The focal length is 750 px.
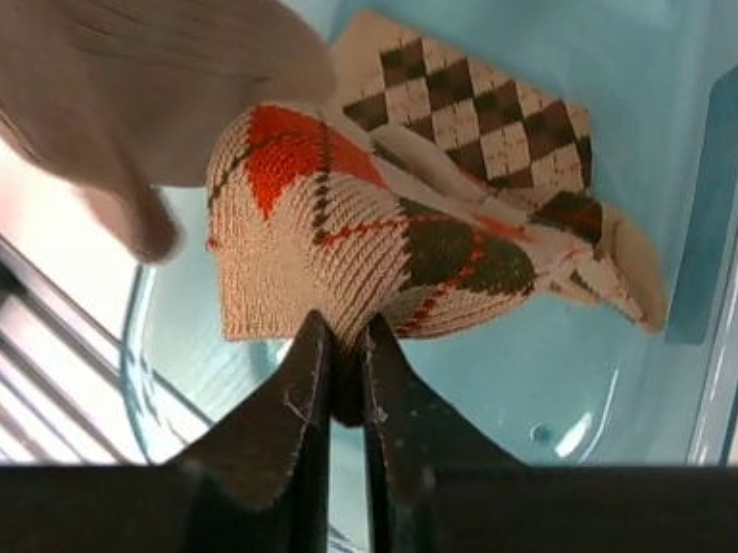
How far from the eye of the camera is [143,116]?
0.168 meters

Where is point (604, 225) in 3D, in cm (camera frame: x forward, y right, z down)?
(35.9, 11.2, -2.5)

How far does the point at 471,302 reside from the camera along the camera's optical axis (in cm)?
14.9

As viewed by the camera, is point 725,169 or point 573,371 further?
point 573,371

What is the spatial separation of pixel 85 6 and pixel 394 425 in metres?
0.108

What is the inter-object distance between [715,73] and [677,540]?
361 mm

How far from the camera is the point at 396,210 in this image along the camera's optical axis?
0.146 m

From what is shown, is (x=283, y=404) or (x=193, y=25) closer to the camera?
(x=283, y=404)

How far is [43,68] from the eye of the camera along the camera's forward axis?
14.2 centimetres

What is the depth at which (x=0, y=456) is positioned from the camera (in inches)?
16.95

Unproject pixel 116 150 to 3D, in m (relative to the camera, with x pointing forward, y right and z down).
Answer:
(0.160, -0.055, -0.027)

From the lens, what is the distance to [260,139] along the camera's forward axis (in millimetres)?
156

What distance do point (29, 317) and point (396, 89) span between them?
0.815 ft

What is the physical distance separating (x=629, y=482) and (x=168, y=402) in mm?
403

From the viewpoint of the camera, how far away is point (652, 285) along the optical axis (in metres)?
0.349

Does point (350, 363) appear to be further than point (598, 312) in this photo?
No

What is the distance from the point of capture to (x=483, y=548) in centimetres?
3.3

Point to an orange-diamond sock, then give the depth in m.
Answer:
[358, 240], 0.138 m
